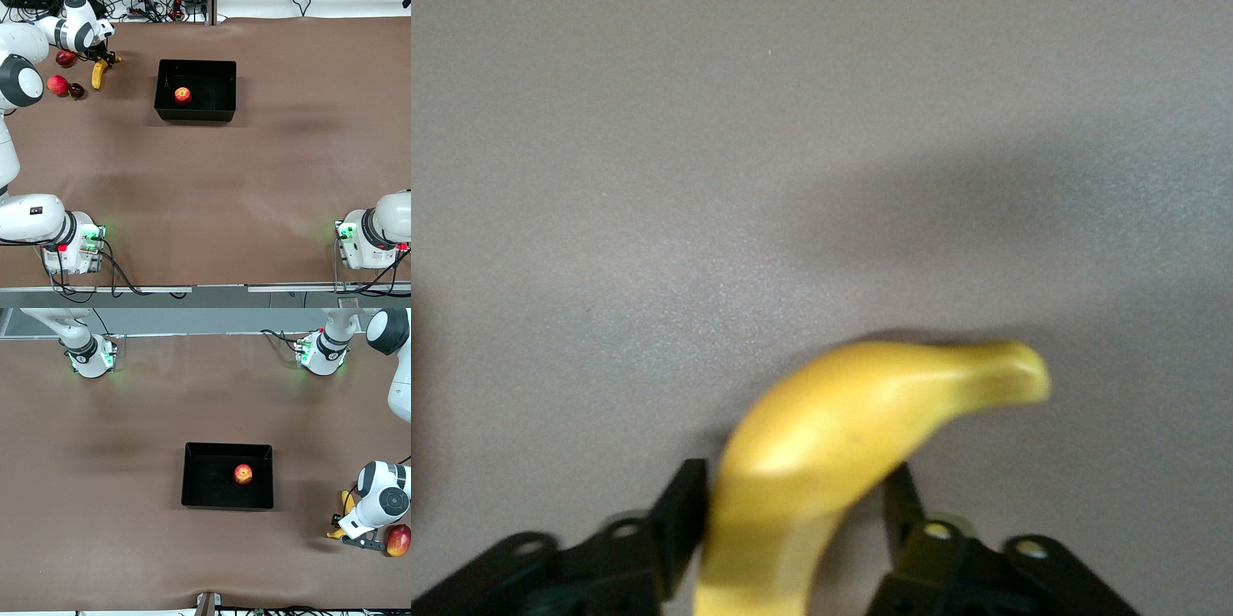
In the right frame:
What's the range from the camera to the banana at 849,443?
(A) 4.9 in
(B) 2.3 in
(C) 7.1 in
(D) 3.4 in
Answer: A
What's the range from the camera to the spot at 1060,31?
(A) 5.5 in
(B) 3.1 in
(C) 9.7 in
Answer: A
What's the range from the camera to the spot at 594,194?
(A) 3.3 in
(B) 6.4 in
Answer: B
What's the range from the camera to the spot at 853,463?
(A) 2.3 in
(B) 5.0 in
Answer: B
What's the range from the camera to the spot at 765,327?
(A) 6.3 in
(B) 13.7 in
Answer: A
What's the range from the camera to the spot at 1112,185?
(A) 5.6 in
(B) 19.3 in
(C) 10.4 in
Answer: A
